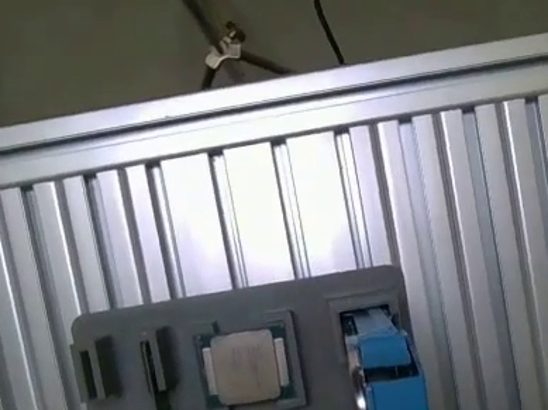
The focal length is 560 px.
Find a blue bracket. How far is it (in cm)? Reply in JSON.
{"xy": [393, 381], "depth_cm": 19.3}
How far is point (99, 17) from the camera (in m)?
1.12
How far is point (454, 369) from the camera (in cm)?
35.1
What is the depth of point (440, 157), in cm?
34.3
